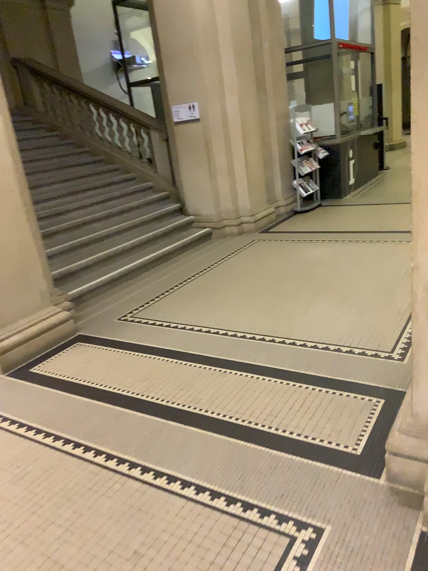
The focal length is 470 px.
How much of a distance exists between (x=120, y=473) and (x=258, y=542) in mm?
790

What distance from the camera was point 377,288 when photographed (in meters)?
4.06

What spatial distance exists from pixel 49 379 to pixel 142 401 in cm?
83

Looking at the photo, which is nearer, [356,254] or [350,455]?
[350,455]

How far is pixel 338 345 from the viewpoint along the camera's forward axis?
320 centimetres

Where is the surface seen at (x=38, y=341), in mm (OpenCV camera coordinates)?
(-1392, 493, 3756)

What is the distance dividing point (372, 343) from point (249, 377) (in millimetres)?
871

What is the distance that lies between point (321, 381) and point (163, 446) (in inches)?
39.8

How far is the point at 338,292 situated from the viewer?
4.08 m

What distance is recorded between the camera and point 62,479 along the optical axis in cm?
231

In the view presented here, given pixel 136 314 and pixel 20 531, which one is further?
pixel 136 314

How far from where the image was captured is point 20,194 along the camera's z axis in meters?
3.64

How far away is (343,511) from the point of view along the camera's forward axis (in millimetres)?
1888

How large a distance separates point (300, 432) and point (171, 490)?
0.70 meters

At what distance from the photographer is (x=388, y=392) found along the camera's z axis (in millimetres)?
2625

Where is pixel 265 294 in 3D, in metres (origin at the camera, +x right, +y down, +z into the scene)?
(0.47, 0.14, 4.28)

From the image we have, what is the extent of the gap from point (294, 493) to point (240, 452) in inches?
14.5

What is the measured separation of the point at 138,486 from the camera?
7.18ft

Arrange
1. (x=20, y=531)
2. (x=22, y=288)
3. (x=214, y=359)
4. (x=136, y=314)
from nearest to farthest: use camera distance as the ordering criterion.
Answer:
1. (x=20, y=531)
2. (x=214, y=359)
3. (x=22, y=288)
4. (x=136, y=314)

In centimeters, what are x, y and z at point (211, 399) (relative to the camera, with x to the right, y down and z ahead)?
(-1, 71, 281)

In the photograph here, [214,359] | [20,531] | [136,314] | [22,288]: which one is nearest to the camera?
[20,531]

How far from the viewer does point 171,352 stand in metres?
3.51
